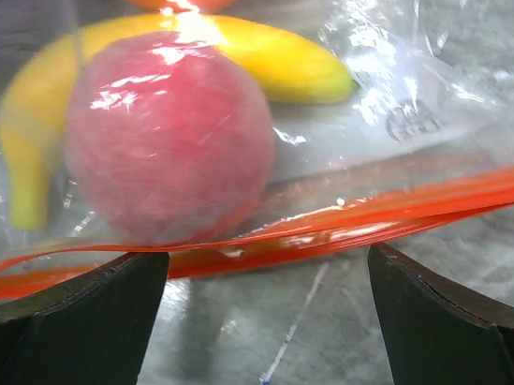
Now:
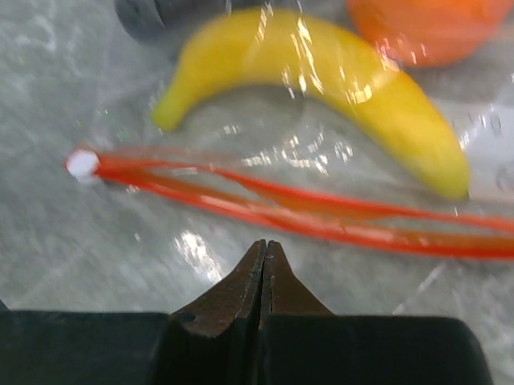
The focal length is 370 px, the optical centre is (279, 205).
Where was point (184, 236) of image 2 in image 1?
hidden
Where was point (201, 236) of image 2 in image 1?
hidden
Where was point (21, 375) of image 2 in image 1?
on the gripper
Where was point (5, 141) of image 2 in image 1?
out of view
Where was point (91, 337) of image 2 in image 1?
on the gripper
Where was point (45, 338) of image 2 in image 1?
on the gripper
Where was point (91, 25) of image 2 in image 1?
out of view
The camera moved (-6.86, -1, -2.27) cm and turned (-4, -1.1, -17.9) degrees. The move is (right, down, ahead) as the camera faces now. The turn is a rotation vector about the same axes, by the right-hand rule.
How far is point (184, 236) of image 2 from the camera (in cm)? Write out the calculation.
Match in image 1: hidden, so can't triangulate
Depth by eye ≈ 20.0 cm
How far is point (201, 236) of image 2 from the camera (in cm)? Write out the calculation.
Match in image 1: hidden, so can't triangulate
Depth by eye ≈ 19.9 cm
